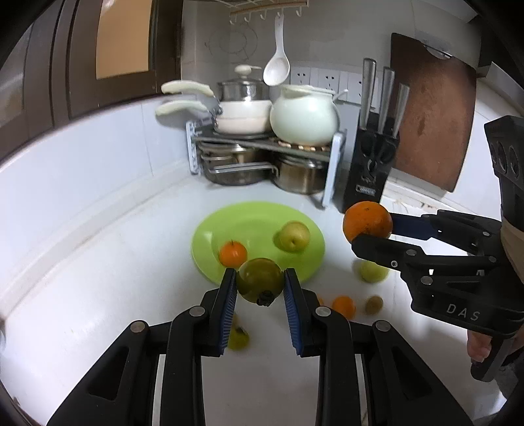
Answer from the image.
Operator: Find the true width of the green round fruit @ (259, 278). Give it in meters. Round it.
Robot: 0.03 meters.
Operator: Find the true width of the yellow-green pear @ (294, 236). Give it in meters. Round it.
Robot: 0.05 meters.
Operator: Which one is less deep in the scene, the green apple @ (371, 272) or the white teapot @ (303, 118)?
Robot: The green apple.
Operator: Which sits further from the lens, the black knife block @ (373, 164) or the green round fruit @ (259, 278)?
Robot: The black knife block.
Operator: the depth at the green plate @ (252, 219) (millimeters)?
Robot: 397 millimeters.
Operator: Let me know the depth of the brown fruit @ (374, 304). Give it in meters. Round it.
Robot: 0.22 meters.
